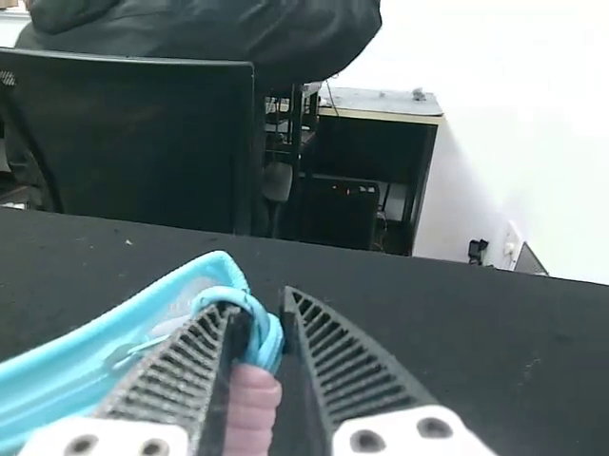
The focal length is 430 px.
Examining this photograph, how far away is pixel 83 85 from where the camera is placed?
58.5 cm

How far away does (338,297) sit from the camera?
0.377m

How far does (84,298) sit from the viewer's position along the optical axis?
37.4 centimetres

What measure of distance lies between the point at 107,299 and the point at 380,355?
0.339 meters

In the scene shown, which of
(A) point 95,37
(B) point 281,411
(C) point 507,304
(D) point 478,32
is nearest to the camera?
(B) point 281,411

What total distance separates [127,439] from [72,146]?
0.675m

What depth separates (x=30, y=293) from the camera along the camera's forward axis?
38.1 cm

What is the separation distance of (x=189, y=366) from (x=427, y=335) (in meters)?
0.275

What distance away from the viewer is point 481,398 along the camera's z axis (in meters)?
0.286

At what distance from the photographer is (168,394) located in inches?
3.40

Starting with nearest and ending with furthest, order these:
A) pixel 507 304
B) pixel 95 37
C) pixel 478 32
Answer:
pixel 507 304 < pixel 95 37 < pixel 478 32

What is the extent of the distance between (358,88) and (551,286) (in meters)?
1.290

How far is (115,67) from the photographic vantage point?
22.39 inches

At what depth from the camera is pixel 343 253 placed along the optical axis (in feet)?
1.464

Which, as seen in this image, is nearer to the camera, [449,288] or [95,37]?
[449,288]

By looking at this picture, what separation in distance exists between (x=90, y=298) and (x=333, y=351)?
0.340 meters

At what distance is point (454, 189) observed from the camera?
4.983 ft

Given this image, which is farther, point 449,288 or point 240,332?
point 449,288

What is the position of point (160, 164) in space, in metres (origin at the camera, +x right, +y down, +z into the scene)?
(-0.234, -0.098, 0.660)

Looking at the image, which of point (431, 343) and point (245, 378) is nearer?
point (245, 378)

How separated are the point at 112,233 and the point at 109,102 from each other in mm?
226

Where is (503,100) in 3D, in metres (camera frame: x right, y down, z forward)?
(0.605, -0.406, 1.364)

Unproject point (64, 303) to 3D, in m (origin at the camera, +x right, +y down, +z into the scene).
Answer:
(-0.212, 0.064, 0.368)
